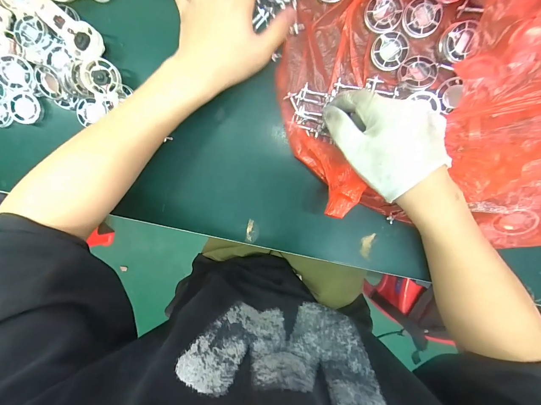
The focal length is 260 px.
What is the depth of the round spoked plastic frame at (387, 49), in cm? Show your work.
Endpoints: (389, 31), (389, 71)
Physical size ≈ 4.4 cm
Apparent size = 71 − 31 = 40 px
Depth = focal length × physical size / apparent size = 260 × 4.4 / 40 = 28.6 cm
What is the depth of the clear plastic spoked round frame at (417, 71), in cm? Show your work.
Endpoints: (397, 73), (437, 73)
Physical size ≈ 4.3 cm
Apparent size = 437 − 397 = 40 px
Depth = focal length × physical size / apparent size = 260 × 4.3 / 40 = 27.9 cm
